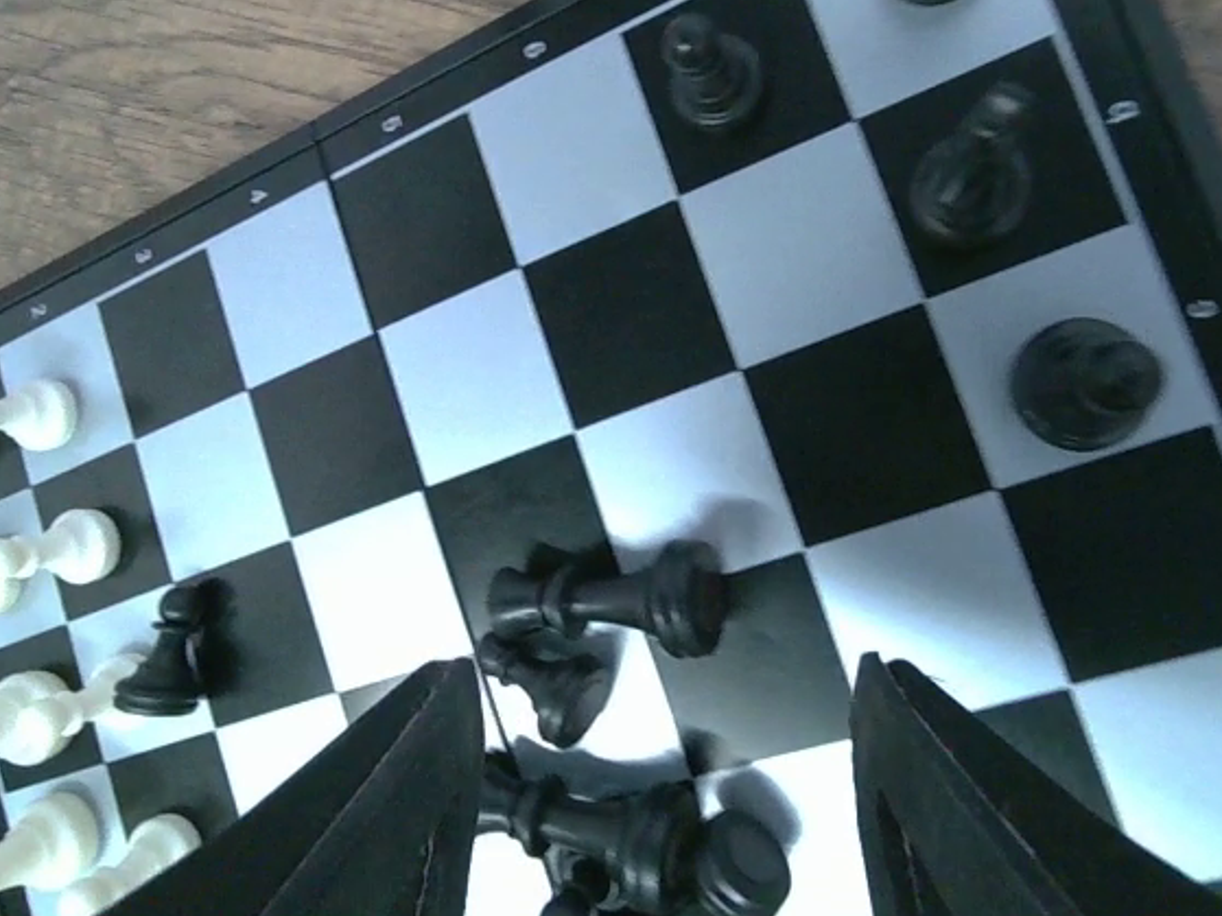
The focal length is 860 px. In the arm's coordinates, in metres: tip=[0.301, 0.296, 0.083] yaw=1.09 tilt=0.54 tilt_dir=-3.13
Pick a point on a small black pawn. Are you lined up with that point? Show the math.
Small black pawn: pixel (672, 600)
Where the gripper would land: (748, 616)
Gap right in the image ≈ -0.010 m
Gap up in the image ≈ 0.005 m
Image right, in the arm's axes = (cos(yaw), sin(yaw)) = (cos(1.09), sin(1.09)) = (0.462, 0.887)
Image up, in the arm's axes = (-sin(yaw), cos(yaw)) = (-0.887, 0.462)
Move = gap right * image right + gap up * image up = -0.010 * (0.462, 0.887) + 0.005 * (-0.887, 0.462) = (-0.009, -0.007) m
New position = tip + move = (0.301, 0.296) + (-0.009, -0.007) = (0.292, 0.289) m
Distance to move = sqrt((-0.009)^2 + (-0.007)^2) = 0.011 m
Lined up (within 0.02 m)? 0.011 < 0.02, so yes
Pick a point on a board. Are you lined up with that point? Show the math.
Board: pixel (492, 315)
Where the gripper would land: (748, 616)
Gap right in the image ≈ -0.047 m
Gap up in the image ≈ 0.052 m
Image right, in the arm's axes = (cos(yaw), sin(yaw)) = (cos(1.09), sin(1.09)) = (0.462, 0.887)
Image up, in the arm's axes = (-sin(yaw), cos(yaw)) = (-0.887, 0.462)
Move = gap right * image right + gap up * image up = -0.047 * (0.462, 0.887) + 0.052 * (-0.887, 0.462) = (-0.068, -0.018) m
New position = tip + move = (0.301, 0.296) + (-0.068, -0.018) = (0.233, 0.278) m
Distance to move = sqrt((-0.068)^2 + (-0.018)^2) = 0.070 m
Lined up (within 0.02 m)? 0.070 >= 0.02, so no
